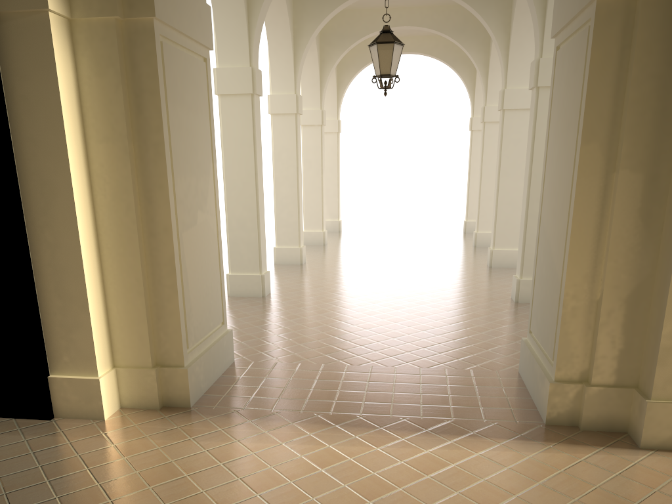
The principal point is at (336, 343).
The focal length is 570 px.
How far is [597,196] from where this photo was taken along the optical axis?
4.85 metres

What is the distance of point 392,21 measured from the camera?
16143 mm

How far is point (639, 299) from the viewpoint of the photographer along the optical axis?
4948 mm

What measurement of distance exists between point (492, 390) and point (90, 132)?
473 cm

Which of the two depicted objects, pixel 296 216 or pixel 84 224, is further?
pixel 296 216

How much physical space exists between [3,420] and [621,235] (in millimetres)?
5926

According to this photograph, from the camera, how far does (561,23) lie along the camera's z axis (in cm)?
538

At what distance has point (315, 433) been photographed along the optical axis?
5.30 meters

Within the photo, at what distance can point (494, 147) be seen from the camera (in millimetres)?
16710

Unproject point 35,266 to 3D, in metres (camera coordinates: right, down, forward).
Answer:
(-2.76, -0.71, 5.28)

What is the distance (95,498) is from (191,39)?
4.42 m

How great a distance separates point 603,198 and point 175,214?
3.86 metres

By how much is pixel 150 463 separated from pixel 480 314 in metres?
6.32

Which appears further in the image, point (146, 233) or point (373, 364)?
point (373, 364)

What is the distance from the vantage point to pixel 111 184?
5265mm

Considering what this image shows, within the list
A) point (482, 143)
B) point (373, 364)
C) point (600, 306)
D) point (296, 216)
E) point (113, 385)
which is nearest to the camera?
point (600, 306)

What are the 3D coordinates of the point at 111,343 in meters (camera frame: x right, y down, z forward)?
(-2.24, 0.00, 5.74)

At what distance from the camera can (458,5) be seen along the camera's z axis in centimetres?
1582

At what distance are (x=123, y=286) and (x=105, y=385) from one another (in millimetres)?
978

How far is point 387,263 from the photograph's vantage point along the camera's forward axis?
14.6 m

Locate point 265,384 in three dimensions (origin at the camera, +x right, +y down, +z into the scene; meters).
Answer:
(-0.80, 0.47, 6.49)

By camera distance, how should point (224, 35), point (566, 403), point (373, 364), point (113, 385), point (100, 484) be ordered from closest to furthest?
point (100, 484) < point (566, 403) < point (113, 385) < point (373, 364) < point (224, 35)

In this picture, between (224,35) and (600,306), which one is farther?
(224,35)
